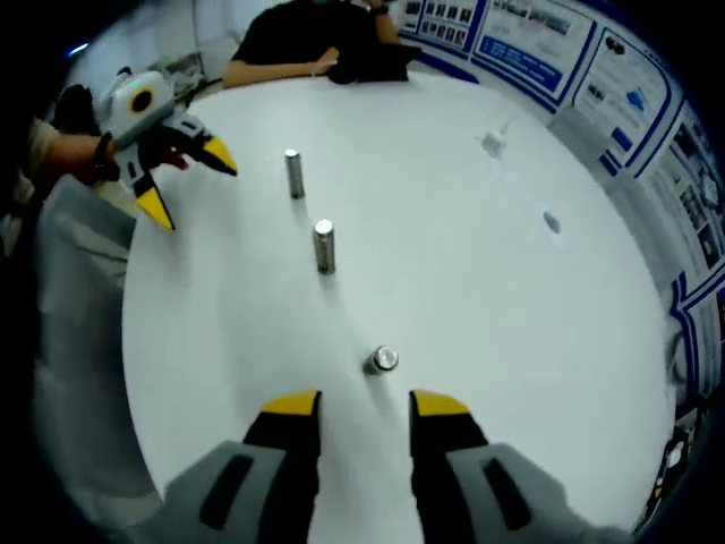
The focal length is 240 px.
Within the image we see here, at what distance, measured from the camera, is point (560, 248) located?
0.264 metres

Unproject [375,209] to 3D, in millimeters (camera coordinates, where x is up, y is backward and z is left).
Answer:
(75, -244, -10)

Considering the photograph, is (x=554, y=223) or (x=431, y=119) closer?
(x=554, y=223)

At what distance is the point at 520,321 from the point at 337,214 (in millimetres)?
218

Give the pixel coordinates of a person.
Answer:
[307, 47]

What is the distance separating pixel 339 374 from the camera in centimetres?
16.8

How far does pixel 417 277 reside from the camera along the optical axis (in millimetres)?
212

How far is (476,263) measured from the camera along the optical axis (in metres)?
0.228

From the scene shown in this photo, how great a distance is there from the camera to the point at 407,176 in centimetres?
27.5

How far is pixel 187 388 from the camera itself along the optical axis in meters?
0.142

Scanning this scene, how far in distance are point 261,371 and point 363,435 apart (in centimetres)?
9.1

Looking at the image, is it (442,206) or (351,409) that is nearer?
(351,409)

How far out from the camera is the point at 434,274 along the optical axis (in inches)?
8.50

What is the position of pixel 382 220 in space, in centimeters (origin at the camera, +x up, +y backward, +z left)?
(6.1, -23.7, -1.6)

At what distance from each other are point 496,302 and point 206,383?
0.273 m

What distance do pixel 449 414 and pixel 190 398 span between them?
0.193 metres

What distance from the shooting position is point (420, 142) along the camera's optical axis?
32.1 cm

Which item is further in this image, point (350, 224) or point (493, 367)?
point (350, 224)
